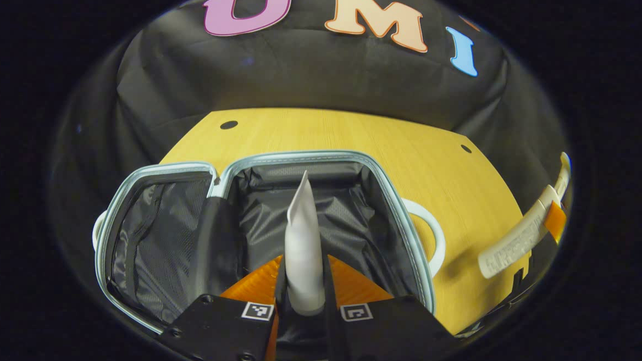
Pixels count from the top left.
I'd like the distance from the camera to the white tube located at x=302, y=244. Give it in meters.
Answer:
Close to 0.109 m.
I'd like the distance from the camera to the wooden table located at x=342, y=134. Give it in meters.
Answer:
Close to 0.445 m.
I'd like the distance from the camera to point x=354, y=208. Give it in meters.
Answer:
Close to 0.273 m.
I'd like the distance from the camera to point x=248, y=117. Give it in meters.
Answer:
Close to 0.476 m.
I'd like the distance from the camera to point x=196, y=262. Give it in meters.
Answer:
Close to 0.127 m.
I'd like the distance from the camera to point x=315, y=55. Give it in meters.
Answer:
Close to 0.371 m.
